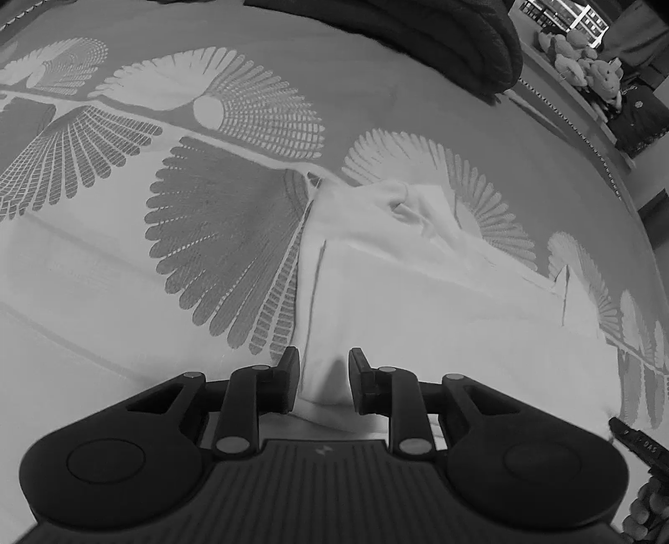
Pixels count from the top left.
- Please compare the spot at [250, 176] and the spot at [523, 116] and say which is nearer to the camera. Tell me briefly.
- Pretty sure it's the spot at [250, 176].
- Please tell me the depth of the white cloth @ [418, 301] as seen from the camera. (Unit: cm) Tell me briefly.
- It's 25.3 cm away.
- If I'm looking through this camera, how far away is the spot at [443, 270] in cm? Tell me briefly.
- I'd say 27.8 cm.
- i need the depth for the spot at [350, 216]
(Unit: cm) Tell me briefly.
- It's about 24.4 cm away.
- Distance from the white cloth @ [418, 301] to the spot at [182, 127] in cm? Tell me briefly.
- Best guess: 27.3 cm.
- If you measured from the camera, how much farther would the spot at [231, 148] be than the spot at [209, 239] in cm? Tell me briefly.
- 4.0 cm farther.
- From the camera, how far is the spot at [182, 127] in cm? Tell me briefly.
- It's 25.1 cm away.
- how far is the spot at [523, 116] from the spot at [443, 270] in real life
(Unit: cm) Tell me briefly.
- Straight line: 67.0 cm.
